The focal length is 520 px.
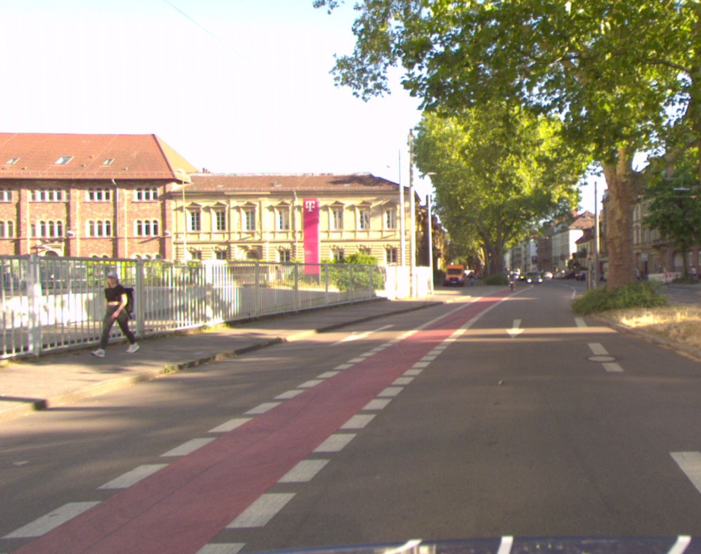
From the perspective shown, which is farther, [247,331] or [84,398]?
[247,331]

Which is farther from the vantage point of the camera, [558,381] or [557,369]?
[557,369]

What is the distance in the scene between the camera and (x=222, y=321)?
1775cm

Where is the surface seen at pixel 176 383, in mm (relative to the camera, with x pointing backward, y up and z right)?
(-10174, -1809, -2686)

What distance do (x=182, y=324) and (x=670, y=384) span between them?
50.3ft

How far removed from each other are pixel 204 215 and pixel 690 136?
184ft

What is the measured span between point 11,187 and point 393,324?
57525mm

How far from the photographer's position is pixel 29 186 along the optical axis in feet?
210

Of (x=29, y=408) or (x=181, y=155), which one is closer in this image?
(x=29, y=408)

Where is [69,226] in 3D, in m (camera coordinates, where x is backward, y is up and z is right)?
(-63.52, 5.11, -26.20)

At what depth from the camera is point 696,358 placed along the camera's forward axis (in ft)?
24.5

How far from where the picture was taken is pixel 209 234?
60495 millimetres

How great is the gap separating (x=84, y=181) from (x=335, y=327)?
52.7 m

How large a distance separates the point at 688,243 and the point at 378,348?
46732 mm

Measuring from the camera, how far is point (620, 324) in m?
12.3

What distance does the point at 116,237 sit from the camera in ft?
205

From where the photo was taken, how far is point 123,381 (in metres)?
10.1

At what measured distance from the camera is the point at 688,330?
8.81 meters

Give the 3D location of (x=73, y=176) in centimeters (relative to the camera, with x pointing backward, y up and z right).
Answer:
(-6254, 997, -2553)

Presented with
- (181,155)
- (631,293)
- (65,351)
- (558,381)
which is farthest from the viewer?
(181,155)

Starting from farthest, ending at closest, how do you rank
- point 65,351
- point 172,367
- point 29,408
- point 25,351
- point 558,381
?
point 25,351 > point 65,351 > point 172,367 > point 29,408 > point 558,381

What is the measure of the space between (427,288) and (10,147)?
2088 inches

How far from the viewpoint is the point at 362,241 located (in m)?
56.9
